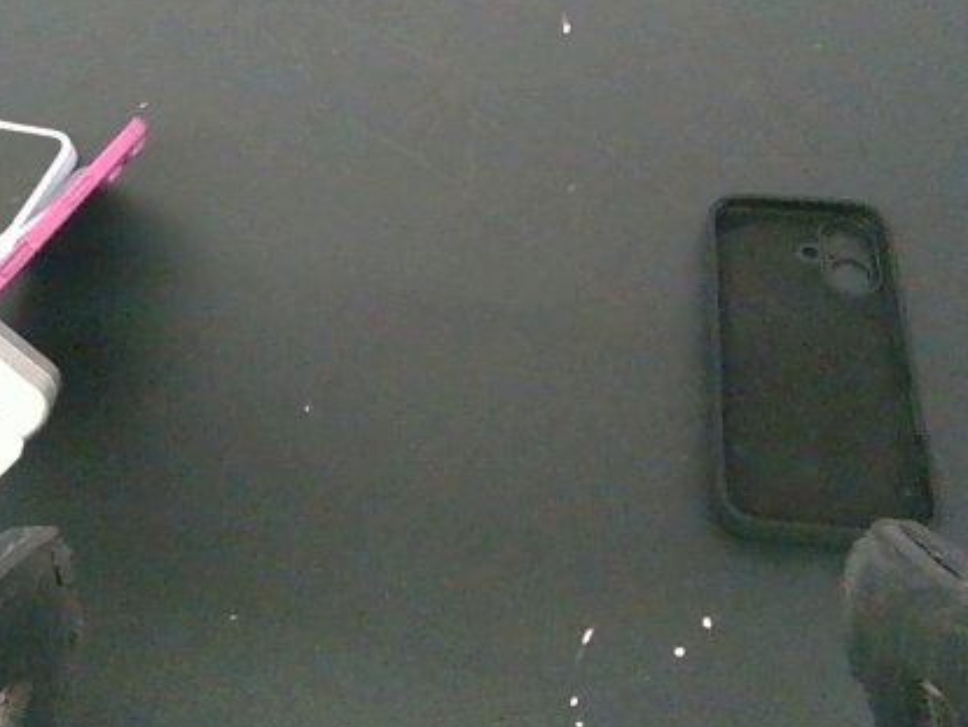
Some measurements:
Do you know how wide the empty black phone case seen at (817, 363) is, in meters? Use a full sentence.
Side to side, the width of the empty black phone case seen at (817, 363) is about 0.080 m.
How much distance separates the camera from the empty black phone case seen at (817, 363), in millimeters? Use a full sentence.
In camera coordinates, the empty black phone case seen at (817, 363) has a depth of 362 mm.
